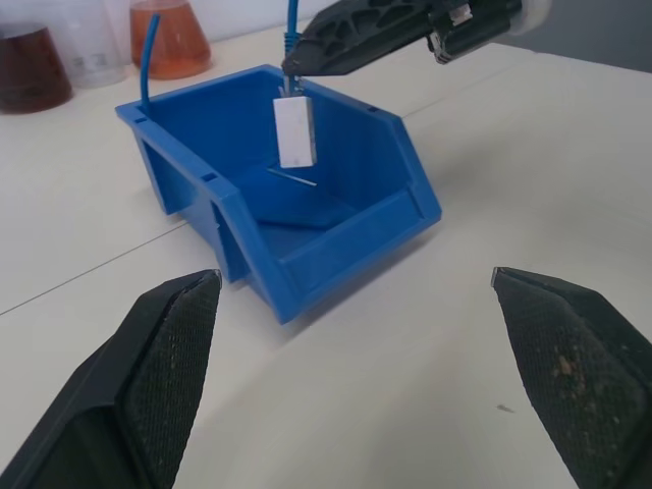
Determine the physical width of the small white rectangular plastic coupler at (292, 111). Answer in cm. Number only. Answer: 2.0
